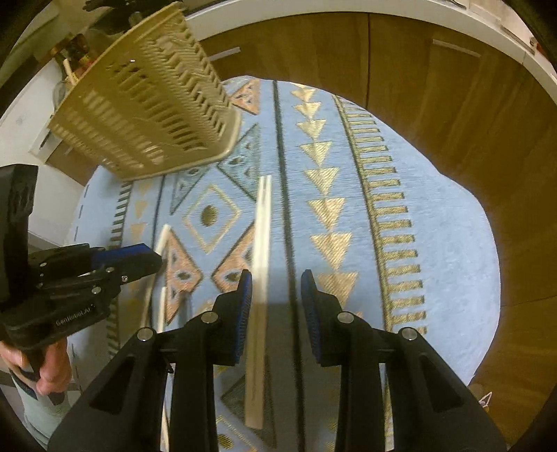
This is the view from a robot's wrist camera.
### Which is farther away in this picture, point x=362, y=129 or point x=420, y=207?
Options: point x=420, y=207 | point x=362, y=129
point x=362, y=129

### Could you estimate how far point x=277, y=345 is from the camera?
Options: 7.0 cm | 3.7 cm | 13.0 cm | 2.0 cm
13.0 cm

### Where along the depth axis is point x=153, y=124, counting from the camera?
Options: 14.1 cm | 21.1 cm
14.1 cm

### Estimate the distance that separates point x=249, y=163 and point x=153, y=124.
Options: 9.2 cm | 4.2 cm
9.2 cm

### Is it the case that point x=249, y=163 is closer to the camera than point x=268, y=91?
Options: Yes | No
Yes

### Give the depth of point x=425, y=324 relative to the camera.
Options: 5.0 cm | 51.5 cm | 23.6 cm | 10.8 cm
10.8 cm

